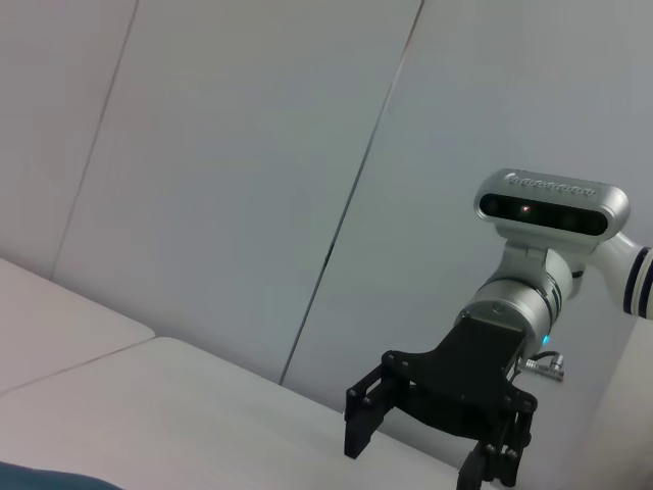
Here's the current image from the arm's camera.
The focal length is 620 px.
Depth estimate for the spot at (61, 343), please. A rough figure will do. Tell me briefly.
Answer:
0.75 m, roughly.
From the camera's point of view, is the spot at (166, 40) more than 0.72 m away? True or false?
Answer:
True
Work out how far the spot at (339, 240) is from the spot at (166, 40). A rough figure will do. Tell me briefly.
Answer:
They're about 0.38 m apart.
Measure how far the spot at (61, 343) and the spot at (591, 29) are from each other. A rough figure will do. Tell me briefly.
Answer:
Around 0.75 m.
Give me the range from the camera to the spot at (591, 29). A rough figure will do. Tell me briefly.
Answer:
Estimated at 0.78 m.
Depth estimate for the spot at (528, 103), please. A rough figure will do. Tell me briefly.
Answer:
0.80 m.
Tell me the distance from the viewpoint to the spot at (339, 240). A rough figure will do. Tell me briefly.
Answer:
Depth: 0.87 m.
